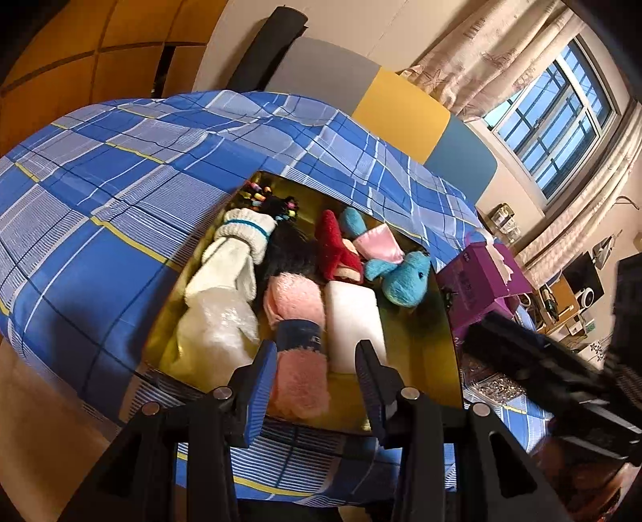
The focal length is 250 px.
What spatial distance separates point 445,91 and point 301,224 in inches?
45.65

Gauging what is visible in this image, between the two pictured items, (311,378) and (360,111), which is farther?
(360,111)

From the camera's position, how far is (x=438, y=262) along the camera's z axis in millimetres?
484

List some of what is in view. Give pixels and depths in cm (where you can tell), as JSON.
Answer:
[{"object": "crumpled clear plastic bag", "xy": [217, 329]}, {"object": "blue plush", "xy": [405, 277], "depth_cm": 27.1}, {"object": "purple box", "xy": [478, 277], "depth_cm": 24.7}, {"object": "red plush", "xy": [337, 249], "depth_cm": 26.5}, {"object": "blue plaid cloth", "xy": [120, 201], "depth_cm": 22.5}, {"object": "white sock", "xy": [233, 261], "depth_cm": 21.0}]

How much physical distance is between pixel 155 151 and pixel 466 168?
120.5 centimetres

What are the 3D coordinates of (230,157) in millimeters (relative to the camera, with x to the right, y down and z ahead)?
(-146, -211, 367)

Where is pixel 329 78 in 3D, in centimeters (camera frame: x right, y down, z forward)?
(5.6, -81.5, 74.9)

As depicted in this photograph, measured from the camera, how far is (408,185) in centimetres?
75.4

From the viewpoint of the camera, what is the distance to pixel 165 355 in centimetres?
15.4

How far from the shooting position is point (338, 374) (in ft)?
0.721

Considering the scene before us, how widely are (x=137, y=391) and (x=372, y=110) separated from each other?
1092 millimetres

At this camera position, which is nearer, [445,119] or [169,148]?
[169,148]

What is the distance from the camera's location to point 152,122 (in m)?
0.354

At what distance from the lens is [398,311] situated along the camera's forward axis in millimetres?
312

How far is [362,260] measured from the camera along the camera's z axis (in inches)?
11.36

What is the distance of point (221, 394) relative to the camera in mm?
76

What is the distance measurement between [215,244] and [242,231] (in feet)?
0.093

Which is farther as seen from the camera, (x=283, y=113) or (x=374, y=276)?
(x=283, y=113)
